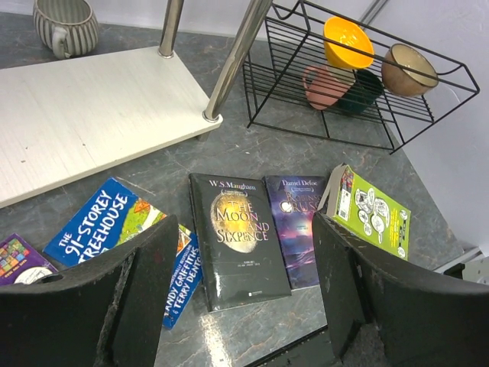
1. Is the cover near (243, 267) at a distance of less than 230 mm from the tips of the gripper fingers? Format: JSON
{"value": false}
